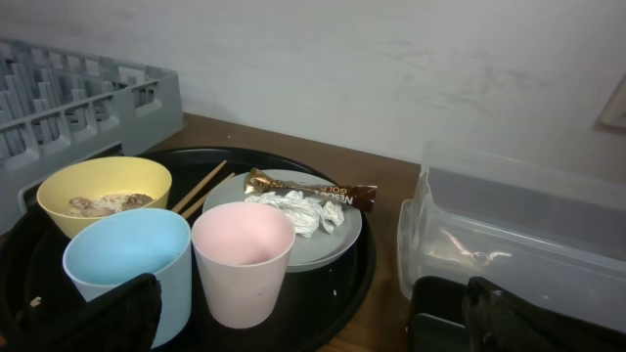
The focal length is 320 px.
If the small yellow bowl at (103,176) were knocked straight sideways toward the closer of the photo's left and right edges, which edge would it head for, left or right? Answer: left
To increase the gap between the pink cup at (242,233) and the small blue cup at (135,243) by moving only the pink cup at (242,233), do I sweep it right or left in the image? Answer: right
